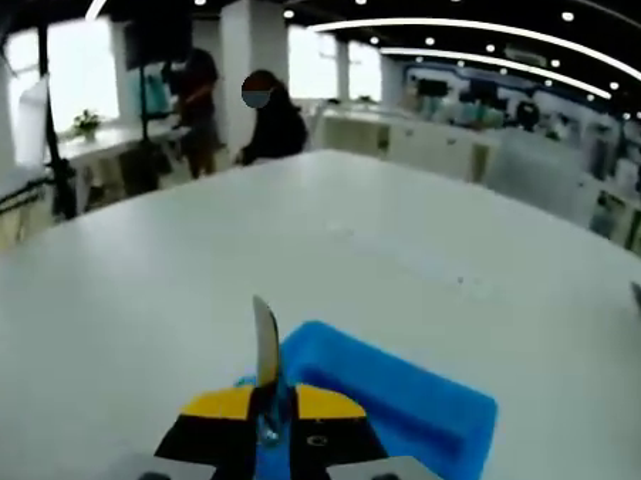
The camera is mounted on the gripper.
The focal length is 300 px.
The depth of the point at [452, 445] is 0.18 m.
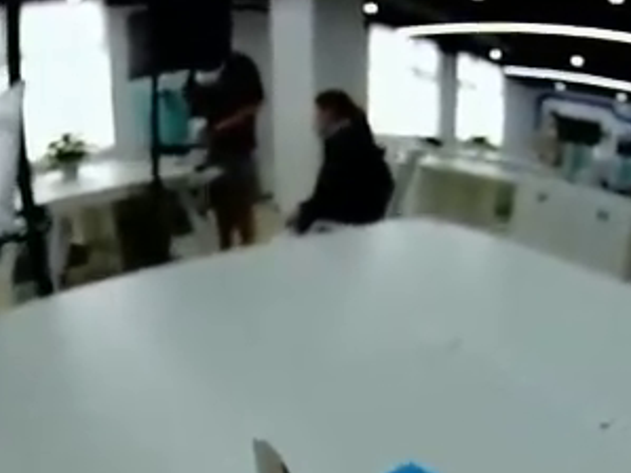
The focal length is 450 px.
The depth of the point at [610, 104] is 4.58 m.
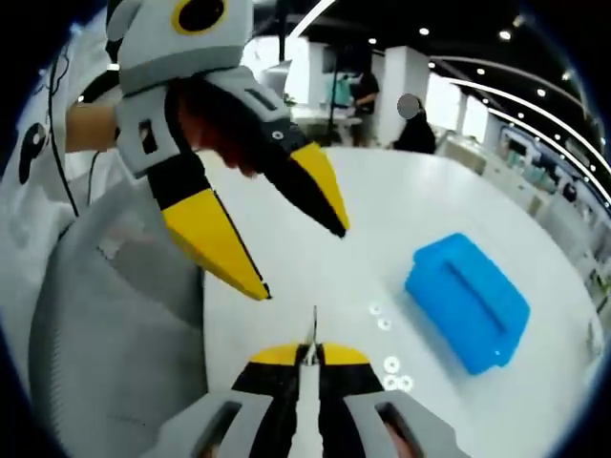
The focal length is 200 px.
The depth of the point at [360, 137] is 2.30 m.
